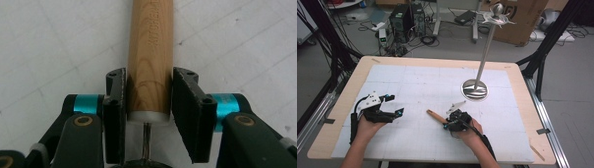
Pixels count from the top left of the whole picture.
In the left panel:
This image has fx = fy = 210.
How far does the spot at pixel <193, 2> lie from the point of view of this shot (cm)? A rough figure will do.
13 centimeters.
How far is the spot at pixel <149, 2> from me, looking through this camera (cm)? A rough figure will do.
10 centimeters.
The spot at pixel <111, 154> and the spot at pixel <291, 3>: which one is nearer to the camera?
The spot at pixel <111, 154>.
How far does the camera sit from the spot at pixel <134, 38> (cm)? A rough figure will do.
10 centimeters.
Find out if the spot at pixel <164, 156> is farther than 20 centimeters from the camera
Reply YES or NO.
NO.
